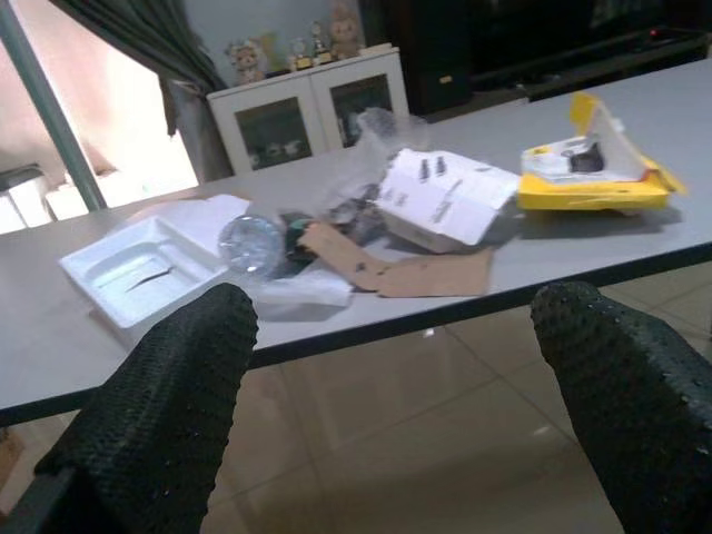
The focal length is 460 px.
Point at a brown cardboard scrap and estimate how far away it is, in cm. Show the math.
Position in the image: (428, 275)
Endpoints: (317, 254), (488, 281)
Size in the image = √((488 - 317)² + (281 - 254)²) = 173 px
Physical size ≈ 14.1 cm
Depth = focal length × physical size / size in the image = 460 × 14.1 / 173 = 37.5 cm
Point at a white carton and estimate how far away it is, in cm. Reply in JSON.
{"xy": [441, 199], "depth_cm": 40.3}
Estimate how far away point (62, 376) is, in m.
0.36
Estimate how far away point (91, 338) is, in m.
0.41
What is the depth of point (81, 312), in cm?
47.3
